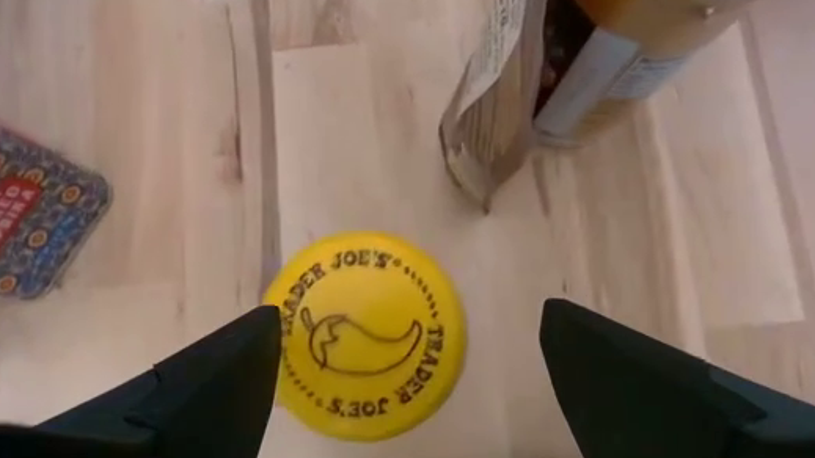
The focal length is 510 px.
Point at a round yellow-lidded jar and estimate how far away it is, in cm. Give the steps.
Location: (363, 333)
Endpoints: (355, 233), (380, 440)
Apparent span = √((380 − 355)² + (440 − 233)²) = 209 px
Physical span ≈ 4.6 cm
Depth = focal length × physical span / apparent span = 510 × 4.6 / 209 = 11.2 cm
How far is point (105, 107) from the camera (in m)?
0.24
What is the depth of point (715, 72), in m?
0.23
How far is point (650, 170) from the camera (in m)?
0.23
